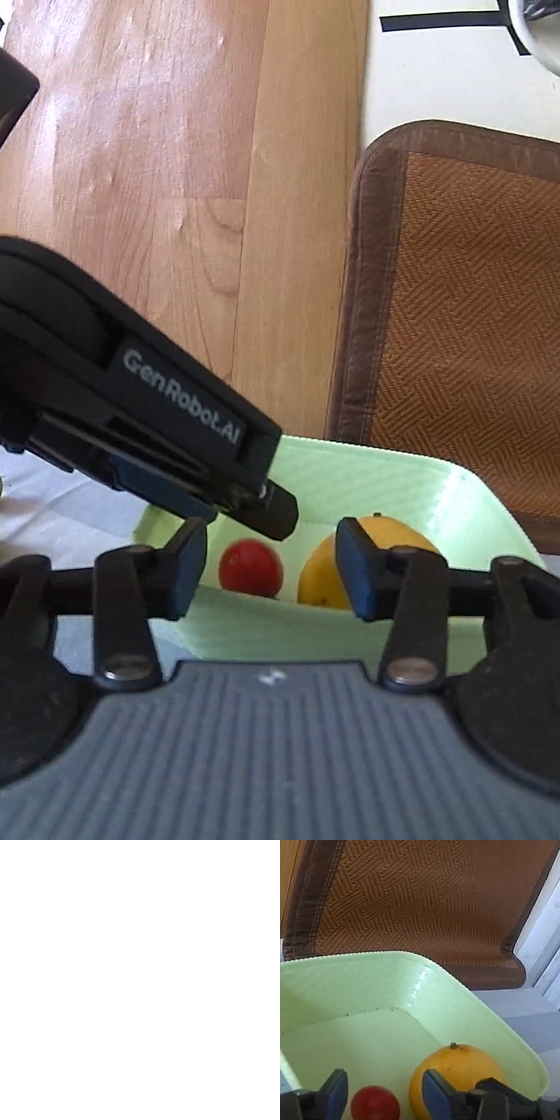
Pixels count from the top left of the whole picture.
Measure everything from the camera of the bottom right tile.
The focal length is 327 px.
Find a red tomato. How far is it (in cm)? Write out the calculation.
Location: (375, 1110)
Endpoints: (350, 1111), (400, 1111)
Size in pixels = 400 - 350 = 50 px
Physical size: about 2.8 cm
Distance = focal length * physical size / size in pixels = 327 * 2.8 / 50 = 18.3 cm
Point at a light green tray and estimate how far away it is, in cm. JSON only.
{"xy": [303, 974], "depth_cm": 22.9}
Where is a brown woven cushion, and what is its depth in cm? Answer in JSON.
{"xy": [426, 854], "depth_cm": 32.2}
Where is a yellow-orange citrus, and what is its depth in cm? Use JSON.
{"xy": [465, 1064], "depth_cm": 18.3}
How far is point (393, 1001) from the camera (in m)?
0.30
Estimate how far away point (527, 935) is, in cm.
55.2
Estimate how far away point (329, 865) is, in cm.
28.5
